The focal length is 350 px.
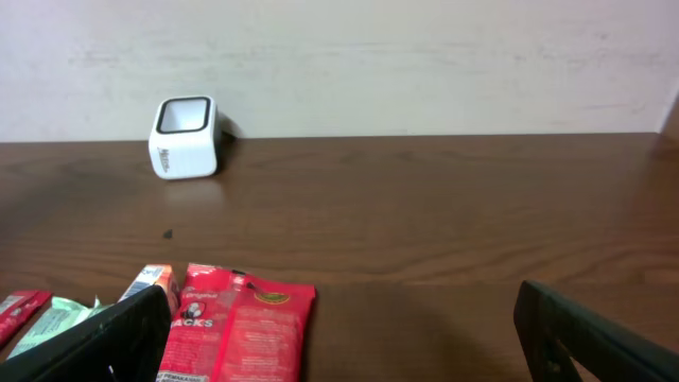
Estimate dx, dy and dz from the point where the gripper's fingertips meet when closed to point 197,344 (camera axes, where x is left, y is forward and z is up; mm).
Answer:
(91, 131, -67)

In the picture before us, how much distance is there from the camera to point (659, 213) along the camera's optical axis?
15.53 inches

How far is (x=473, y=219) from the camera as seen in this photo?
15.59 inches

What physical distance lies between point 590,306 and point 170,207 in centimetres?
45.7

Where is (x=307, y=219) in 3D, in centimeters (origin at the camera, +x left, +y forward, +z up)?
(3.4, 40.5, -3.5)

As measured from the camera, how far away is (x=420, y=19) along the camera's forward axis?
0.515 metres

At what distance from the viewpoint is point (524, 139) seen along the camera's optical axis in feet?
1.907

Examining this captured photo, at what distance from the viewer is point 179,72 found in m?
0.566

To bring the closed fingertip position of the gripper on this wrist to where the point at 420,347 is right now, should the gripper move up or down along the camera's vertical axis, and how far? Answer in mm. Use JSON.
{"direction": "down", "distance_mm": 86}

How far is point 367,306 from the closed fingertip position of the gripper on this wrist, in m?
0.213

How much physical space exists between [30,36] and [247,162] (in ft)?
1.323

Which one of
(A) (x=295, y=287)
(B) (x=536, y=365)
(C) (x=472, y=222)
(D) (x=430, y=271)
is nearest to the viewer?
(B) (x=536, y=365)

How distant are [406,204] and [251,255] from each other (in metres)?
0.194

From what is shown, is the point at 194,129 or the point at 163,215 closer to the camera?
the point at 163,215

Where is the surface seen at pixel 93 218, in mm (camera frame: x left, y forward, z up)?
(297, 418, -35)

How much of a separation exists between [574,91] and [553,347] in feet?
2.042

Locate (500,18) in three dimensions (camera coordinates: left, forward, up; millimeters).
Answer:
(-246, 512, 256)

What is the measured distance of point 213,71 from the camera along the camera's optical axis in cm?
56.3

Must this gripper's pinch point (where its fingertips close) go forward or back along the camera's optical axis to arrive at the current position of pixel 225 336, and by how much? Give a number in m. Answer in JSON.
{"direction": "forward", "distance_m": 0.136}

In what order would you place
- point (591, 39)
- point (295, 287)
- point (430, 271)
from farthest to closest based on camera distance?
point (591, 39) → point (430, 271) → point (295, 287)

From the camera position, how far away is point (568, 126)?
594 mm

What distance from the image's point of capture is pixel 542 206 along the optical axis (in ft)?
1.362

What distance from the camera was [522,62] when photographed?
542 mm

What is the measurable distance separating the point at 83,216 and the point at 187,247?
165 mm

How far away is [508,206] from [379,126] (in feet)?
0.870

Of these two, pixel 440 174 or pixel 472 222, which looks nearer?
pixel 472 222
